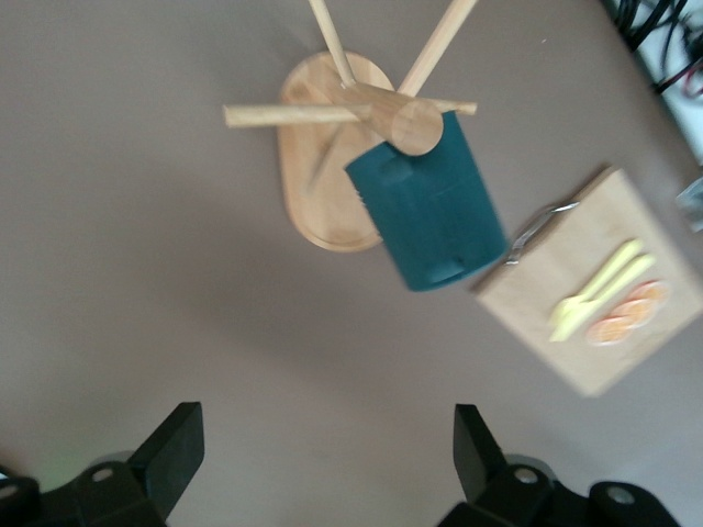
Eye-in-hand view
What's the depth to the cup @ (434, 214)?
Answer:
0.237 meters
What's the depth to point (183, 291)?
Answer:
0.518 meters
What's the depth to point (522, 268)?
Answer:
0.572 meters
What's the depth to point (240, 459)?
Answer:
0.656 meters
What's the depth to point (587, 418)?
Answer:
0.766 meters
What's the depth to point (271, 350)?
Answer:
0.578 meters
